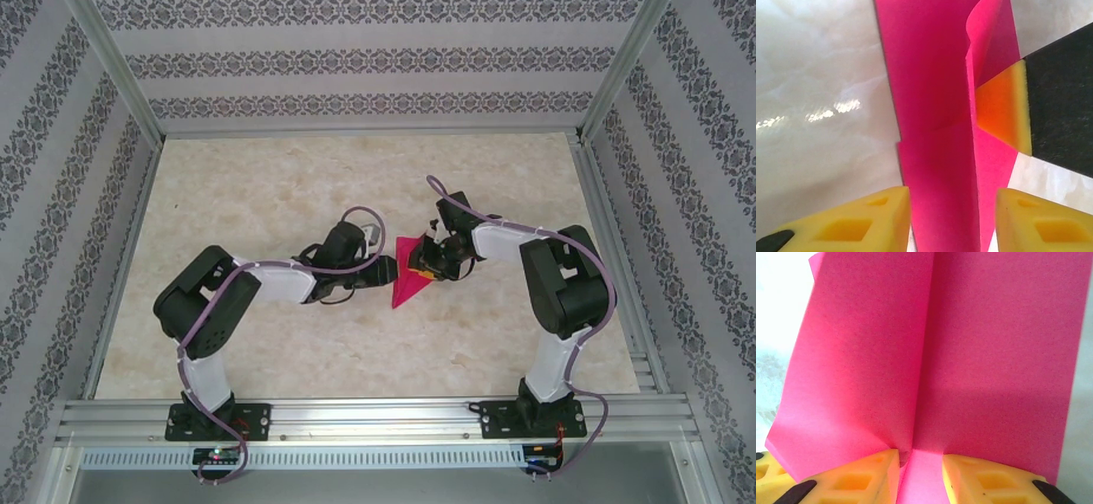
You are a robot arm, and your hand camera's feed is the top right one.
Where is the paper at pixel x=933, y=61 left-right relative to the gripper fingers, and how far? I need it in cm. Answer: 0.9 cm to the left
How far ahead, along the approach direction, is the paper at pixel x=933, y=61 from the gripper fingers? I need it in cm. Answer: 5.3 cm
